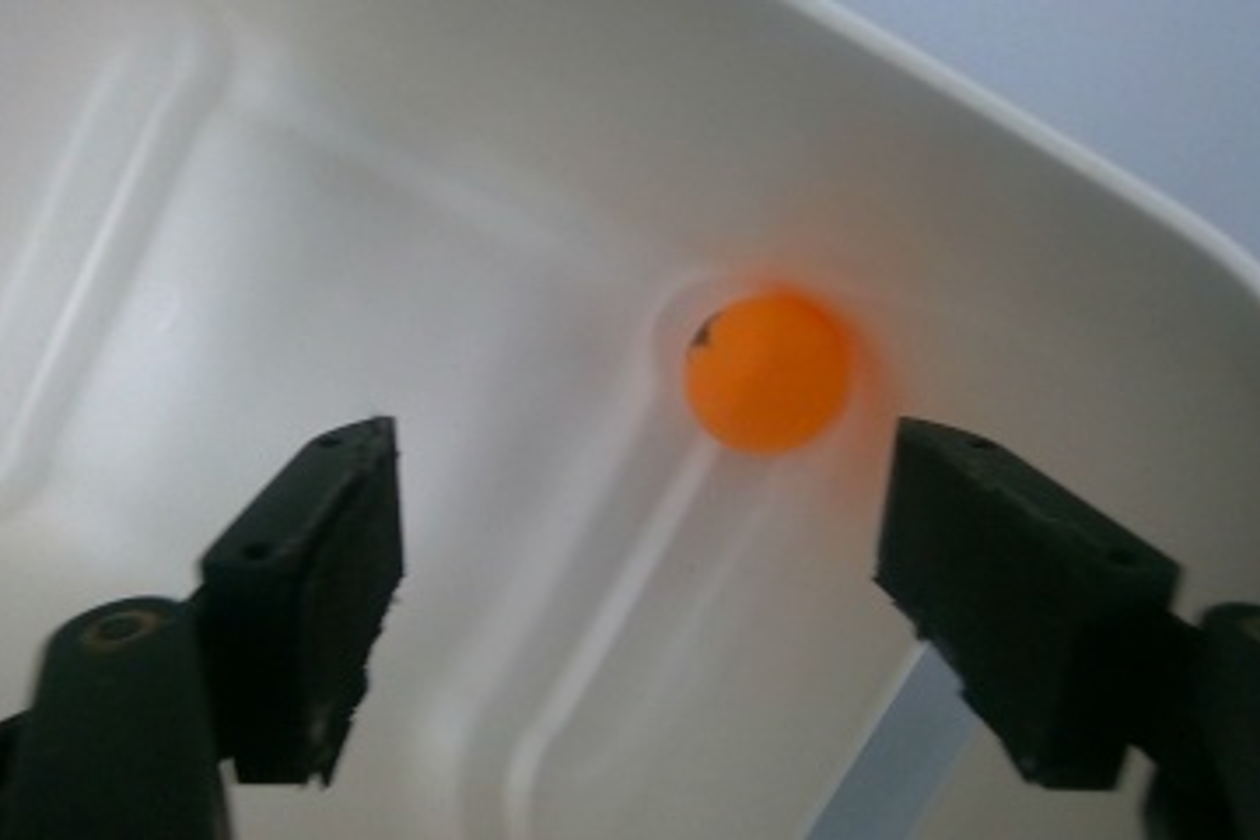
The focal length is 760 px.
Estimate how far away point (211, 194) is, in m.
0.23
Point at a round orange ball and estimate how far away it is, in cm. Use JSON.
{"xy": [771, 372], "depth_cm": 21.3}
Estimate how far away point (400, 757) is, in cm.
23.8
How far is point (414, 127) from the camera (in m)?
0.21
